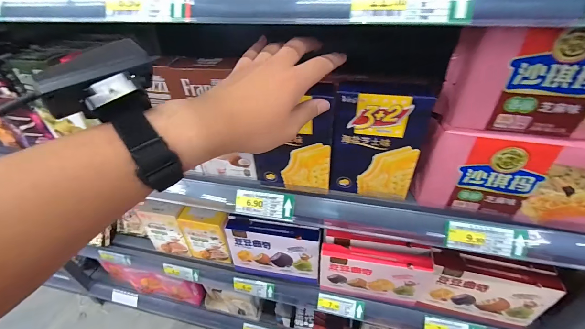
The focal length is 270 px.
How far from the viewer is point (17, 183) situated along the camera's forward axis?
0.142 meters

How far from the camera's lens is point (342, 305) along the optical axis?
1.822 feet

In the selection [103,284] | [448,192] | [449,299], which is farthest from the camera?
[103,284]

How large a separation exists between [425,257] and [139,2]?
536mm

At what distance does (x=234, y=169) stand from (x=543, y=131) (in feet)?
1.272

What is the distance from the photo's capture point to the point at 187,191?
46.1 centimetres

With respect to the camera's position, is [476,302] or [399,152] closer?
[399,152]

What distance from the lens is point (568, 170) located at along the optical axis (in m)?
0.296

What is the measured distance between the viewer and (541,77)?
0.852ft

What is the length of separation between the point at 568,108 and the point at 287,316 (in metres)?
0.765

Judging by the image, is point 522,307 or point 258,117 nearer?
point 258,117

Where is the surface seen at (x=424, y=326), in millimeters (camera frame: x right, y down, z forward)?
(259, 318, 527)

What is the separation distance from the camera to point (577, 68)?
0.249 metres

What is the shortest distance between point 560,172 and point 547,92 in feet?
0.327

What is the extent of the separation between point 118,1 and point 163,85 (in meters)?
0.104

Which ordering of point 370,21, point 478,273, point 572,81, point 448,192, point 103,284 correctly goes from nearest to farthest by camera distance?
point 370,21 < point 572,81 < point 448,192 < point 478,273 < point 103,284

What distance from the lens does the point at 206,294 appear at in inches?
31.33

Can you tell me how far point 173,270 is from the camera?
0.628 meters

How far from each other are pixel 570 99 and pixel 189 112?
356 mm

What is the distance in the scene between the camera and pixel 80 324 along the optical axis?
90.8cm

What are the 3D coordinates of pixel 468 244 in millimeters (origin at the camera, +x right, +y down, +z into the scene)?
(235, 106, 358)

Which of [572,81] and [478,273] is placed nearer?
[572,81]

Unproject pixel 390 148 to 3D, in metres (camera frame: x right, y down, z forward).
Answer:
(0.123, -0.020, 0.335)
